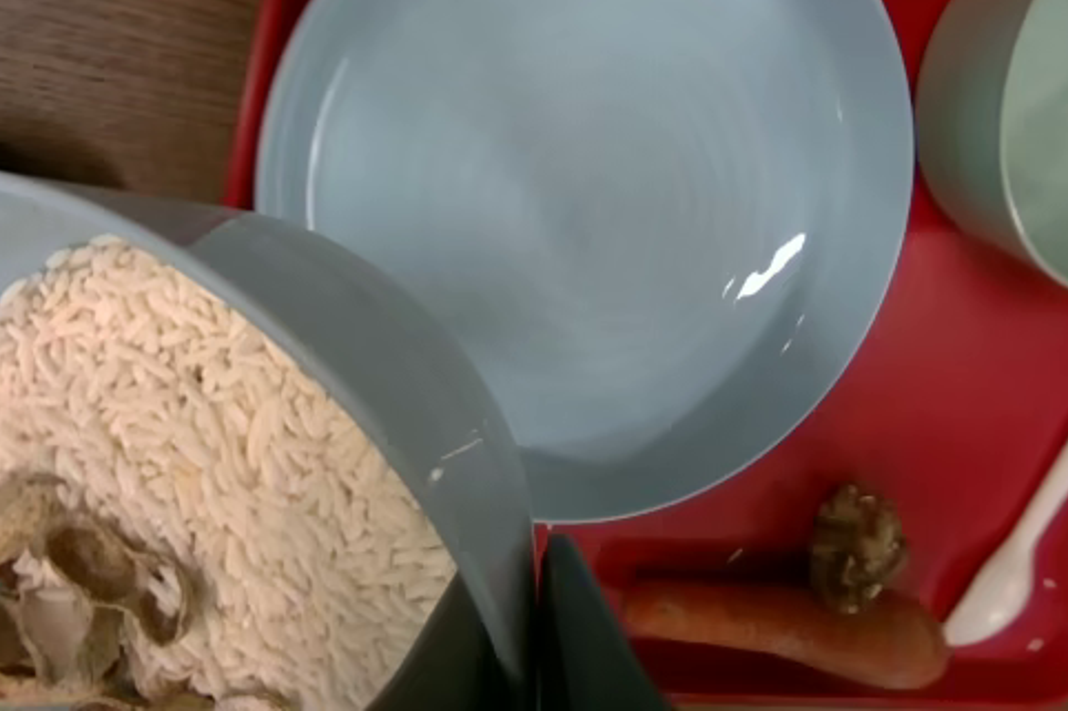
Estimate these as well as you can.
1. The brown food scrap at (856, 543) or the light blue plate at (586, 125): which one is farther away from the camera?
the brown food scrap
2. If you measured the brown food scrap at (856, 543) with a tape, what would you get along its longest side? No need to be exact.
0.04m
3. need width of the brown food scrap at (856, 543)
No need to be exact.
0.03m
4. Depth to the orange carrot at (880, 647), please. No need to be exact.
0.26m
